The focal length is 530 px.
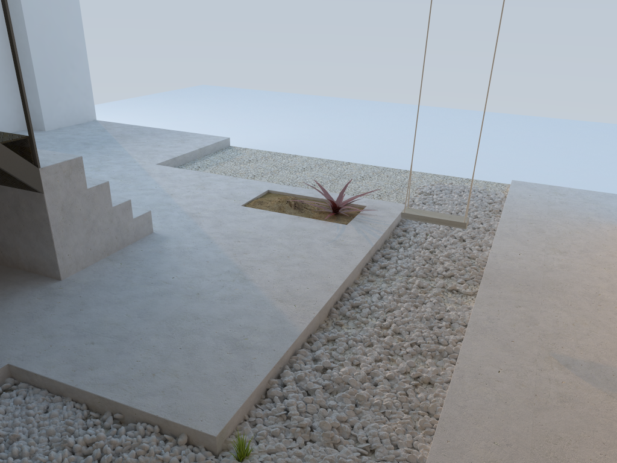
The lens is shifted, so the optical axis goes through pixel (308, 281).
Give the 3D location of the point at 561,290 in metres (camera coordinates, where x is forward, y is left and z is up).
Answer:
(3.65, -1.74, -0.06)

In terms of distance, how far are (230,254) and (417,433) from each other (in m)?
2.00

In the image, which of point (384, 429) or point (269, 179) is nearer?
point (384, 429)

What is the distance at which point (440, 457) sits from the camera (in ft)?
7.36

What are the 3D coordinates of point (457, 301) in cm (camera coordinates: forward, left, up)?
(355, -99, -13)

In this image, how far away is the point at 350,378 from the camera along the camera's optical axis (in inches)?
106

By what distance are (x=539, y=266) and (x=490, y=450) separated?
213 centimetres

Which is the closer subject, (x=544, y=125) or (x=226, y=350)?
(x=226, y=350)

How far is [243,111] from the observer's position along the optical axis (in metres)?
13.5

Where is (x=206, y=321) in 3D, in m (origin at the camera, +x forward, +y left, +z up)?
(3.04, 0.58, -0.22)

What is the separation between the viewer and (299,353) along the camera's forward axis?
290 centimetres

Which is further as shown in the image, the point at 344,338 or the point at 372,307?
the point at 372,307

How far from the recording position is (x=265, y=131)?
1136 cm

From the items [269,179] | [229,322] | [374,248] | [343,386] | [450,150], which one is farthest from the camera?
[450,150]

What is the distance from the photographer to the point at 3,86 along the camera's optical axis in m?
6.90

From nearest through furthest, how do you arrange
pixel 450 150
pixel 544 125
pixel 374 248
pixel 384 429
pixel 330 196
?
pixel 384 429 < pixel 374 248 < pixel 330 196 < pixel 450 150 < pixel 544 125

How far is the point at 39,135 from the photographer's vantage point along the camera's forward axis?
7.02 metres

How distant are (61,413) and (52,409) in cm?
6

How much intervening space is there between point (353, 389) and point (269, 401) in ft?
1.38

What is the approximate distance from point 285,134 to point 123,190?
6.56 metres

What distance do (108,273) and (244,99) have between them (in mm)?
12714

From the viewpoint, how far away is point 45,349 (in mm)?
2739

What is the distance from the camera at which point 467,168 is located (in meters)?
9.18
